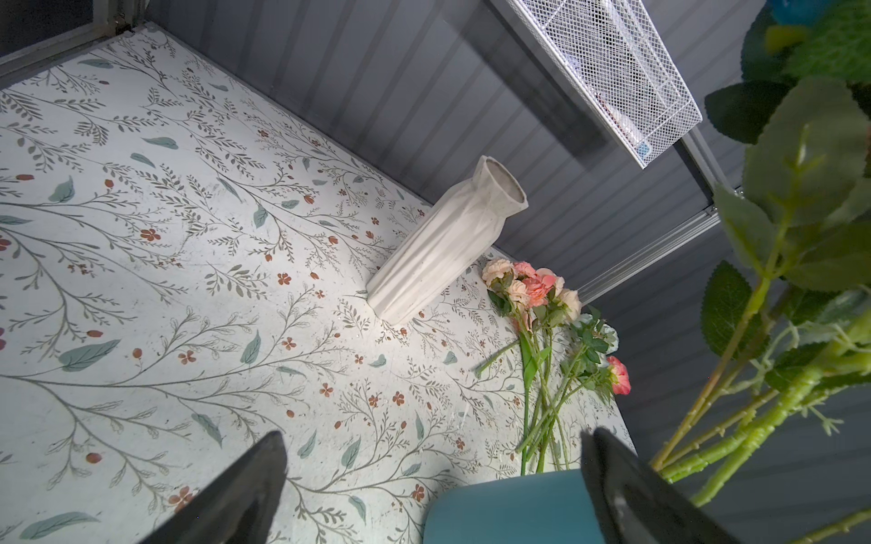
Measured from the camera, the white vase located at (457, 231) is 33 cm away.
Measured end to end, the white vase located at (457, 231) is approximately 24 cm.
The real-world width of the white vase located at (457, 231) is close to 7 cm.
The z-distance from the camera to the blue vase located at (540, 507) is 24 cm.
